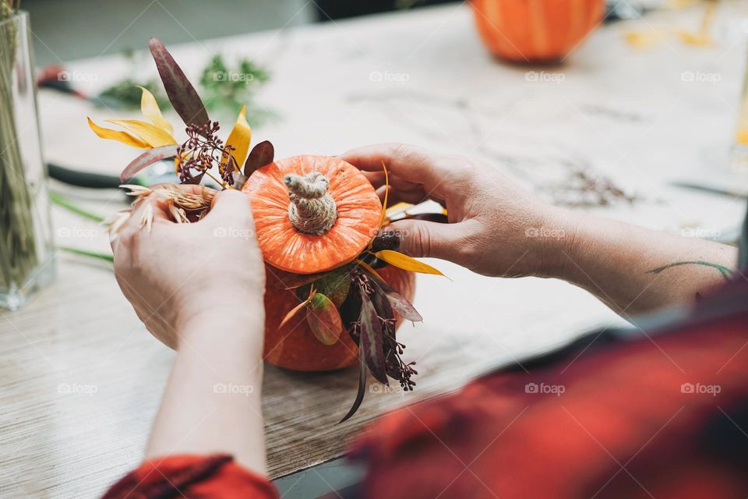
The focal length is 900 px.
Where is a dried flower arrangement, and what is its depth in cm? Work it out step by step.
Location: (294, 235)
Edges: (145, 91), (413, 384)
Apparent span = sqrt((413 - 145)^2 + (384 - 91)^2) = 397 px
True span: about 23.0 cm
Distance = focal length * true span / apparent span = 900 * 23.0 / 397 = 52.1 cm
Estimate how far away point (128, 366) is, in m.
0.581
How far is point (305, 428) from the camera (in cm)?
53.6
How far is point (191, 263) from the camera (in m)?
0.456
